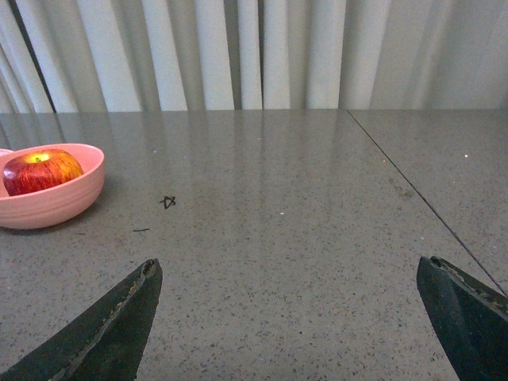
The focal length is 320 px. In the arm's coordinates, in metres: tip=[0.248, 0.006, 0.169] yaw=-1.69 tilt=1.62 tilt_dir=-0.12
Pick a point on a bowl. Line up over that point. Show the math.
Bowl: at (44, 208)
Spot straight below the gripper: below the image
Gap right in the image ≈ -0.212 m
Gap up in the image ≈ 0.178 m
Image right, in the arm's axes = (cos(yaw), sin(yaw)) = (cos(-1.69), sin(-1.69)) = (-0.119, -0.993)
Image up, in the arm's axes = (-sin(yaw), cos(yaw)) = (0.993, -0.119)
Move = gap right × image right + gap up × image up = -0.212 × (-0.119, -0.993) + 0.178 × (0.993, -0.119) = (0.202, 0.189) m
Target = tip + move = (0.248, 0.006) + (0.202, 0.189) = (0.450, 0.195) m
Distance to move = √(0.202² + 0.189²) = 0.277 m
Lined up before the move (within 0.02 m)? 0.277 ≥ 0.02, so no
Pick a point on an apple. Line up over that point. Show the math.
Apple: at (30, 172)
Spot straight below the gripper: below the image
Gap right in the image ≈ -0.246 m
Gap up in the image ≈ 0.220 m
Image right, in the arm's axes = (cos(yaw), sin(yaw)) = (cos(-1.69), sin(-1.69)) = (-0.119, -0.993)
Image up, in the arm's axes = (-sin(yaw), cos(yaw)) = (0.993, -0.119)
Move = gap right × image right + gap up × image up = -0.246 × (-0.119, -0.993) + 0.220 × (0.993, -0.119) = (0.248, 0.218) m
Target = tip + move = (0.248, 0.006) + (0.248, 0.218) = (0.496, 0.224) m
Distance to move = √(0.248² + 0.218²) = 0.330 m
Lined up before the move (within 0.02 m)? 0.330 ≥ 0.02, so no
